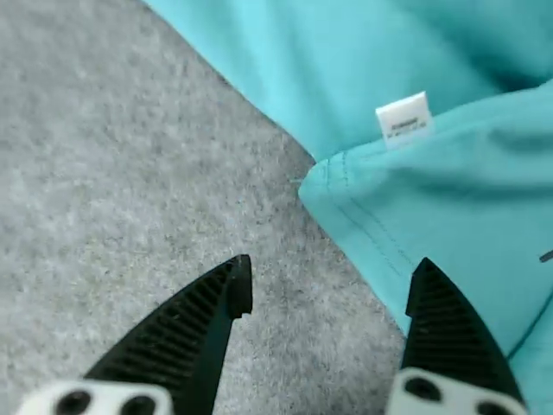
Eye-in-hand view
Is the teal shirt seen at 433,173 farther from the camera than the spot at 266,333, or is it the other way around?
The spot at 266,333.
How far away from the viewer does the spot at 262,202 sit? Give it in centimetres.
15.6 cm.
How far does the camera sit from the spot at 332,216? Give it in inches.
6.1 in.
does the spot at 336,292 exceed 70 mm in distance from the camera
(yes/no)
Yes.
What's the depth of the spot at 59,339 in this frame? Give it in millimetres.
170 mm.
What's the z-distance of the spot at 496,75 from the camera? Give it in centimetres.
14.2 cm.
